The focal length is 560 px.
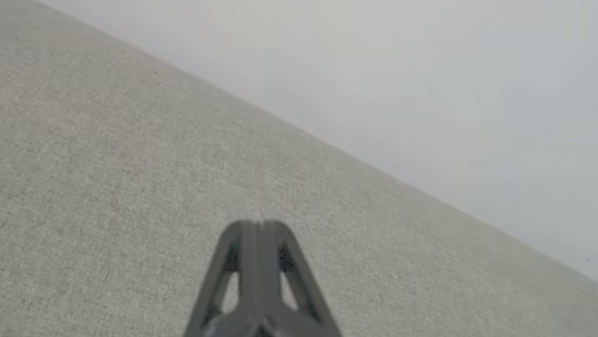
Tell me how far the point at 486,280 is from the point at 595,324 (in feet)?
0.347

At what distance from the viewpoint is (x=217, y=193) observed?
32.9 centimetres

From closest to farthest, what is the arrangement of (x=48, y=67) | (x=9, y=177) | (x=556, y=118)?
(x=9, y=177) → (x=48, y=67) → (x=556, y=118)

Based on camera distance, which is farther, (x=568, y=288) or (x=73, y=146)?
(x=568, y=288)

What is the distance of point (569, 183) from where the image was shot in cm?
72.3

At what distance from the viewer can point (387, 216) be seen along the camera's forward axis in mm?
413

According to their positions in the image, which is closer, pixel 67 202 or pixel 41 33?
pixel 67 202

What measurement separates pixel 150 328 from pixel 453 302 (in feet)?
0.679

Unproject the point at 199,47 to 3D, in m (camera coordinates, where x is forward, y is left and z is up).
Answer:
(0.602, 0.109, 0.132)

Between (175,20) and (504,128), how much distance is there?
39.7 centimetres

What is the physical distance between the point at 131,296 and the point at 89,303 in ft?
0.060

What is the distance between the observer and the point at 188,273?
10.45 inches

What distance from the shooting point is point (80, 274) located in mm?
234

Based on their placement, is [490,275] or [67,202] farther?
[490,275]

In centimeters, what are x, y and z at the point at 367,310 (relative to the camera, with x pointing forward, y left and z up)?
(31.0, -3.6, -7.7)

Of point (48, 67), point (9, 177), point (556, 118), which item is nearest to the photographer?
point (9, 177)

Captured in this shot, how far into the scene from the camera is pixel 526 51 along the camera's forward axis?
61.7 cm

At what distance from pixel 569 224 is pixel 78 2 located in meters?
0.667

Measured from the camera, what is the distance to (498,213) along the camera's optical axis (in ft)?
2.448

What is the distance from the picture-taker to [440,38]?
1.987 ft

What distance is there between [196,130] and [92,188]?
0.373ft

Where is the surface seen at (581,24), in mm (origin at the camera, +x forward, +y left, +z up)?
(600, -294, 151)

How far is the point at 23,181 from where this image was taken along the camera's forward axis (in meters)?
0.259
